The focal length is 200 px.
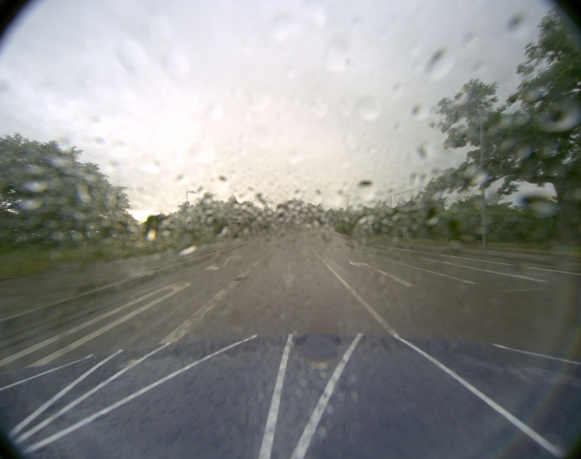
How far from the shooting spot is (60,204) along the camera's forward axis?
1345cm

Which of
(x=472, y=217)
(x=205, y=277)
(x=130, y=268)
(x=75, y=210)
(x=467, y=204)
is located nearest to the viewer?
(x=205, y=277)

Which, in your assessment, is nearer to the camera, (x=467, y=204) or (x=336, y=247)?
(x=336, y=247)

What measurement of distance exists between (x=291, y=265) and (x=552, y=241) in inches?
568

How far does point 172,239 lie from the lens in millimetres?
17537

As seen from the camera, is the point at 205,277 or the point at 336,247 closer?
the point at 205,277

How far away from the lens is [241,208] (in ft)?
167

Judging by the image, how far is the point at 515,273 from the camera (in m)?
6.60

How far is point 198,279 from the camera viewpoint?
699 cm

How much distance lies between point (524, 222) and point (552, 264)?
22744mm

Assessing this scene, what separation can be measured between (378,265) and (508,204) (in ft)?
115

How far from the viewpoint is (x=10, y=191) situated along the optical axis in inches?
516

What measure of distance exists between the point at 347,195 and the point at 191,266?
120 ft

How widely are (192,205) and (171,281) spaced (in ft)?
196

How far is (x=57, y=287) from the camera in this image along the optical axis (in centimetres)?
555

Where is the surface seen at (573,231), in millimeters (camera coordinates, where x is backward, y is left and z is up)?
(-10805, -14919, -9)

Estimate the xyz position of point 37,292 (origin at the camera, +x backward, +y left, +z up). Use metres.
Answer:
(-5.13, 6.39, -1.52)

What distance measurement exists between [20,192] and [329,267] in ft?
64.3

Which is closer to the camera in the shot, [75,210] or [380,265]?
[380,265]

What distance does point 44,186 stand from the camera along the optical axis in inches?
567

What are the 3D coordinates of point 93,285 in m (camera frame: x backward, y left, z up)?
(-5.73, 5.58, -1.51)

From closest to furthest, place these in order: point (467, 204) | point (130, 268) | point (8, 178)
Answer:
1. point (130, 268)
2. point (8, 178)
3. point (467, 204)

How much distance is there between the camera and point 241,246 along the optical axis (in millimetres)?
18612
